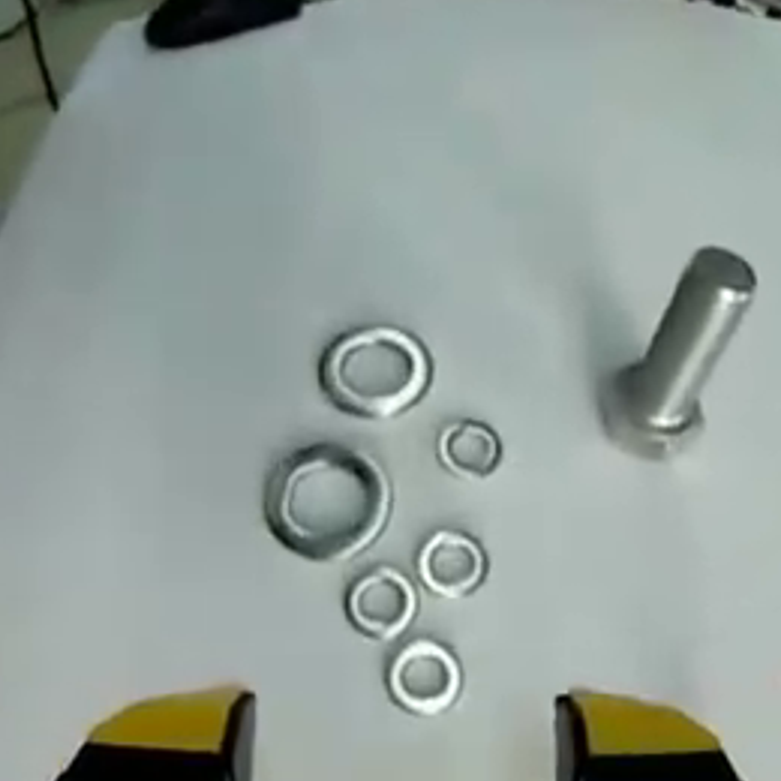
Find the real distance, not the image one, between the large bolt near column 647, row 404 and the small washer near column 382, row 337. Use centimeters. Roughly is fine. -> Roughly 9 centimeters.
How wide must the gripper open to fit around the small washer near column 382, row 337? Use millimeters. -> Roughly 35 millimeters.
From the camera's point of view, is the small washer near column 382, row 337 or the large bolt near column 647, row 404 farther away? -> The small washer.
